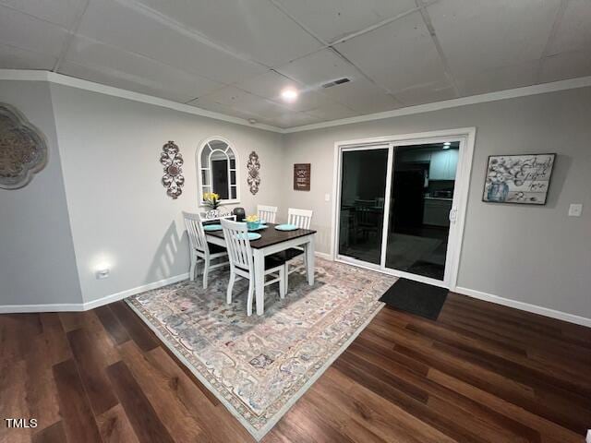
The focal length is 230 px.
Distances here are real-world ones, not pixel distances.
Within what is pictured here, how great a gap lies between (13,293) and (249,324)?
2523 mm

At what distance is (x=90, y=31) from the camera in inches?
63.3

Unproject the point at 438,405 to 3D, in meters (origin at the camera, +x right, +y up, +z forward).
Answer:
(0.94, -1.21, 1.55)

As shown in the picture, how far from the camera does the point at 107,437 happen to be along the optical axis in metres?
1.33

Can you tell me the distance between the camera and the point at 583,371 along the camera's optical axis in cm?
184

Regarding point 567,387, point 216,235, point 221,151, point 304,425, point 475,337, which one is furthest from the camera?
point 221,151

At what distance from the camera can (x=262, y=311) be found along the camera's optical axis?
8.32ft

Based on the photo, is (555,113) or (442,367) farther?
(555,113)

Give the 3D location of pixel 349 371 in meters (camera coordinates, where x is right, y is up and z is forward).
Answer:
(0.42, -1.16, 1.82)

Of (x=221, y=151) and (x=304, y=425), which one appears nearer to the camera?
(x=304, y=425)

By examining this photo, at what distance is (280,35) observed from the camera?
64.0 inches

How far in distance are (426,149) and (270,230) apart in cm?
248

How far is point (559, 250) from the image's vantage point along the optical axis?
245cm

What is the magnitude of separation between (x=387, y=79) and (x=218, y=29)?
161 centimetres

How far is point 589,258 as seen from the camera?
2330mm

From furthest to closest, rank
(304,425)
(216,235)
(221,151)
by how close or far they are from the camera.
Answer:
(221,151), (216,235), (304,425)

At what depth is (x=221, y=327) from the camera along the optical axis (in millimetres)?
2316

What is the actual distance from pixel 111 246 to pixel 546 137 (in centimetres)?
488

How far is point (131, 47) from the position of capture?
1793mm

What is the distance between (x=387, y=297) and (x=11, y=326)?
3.96m

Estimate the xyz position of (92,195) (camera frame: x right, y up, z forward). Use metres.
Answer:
(-2.21, 0.29, 2.56)

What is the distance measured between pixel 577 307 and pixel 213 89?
4.48 m
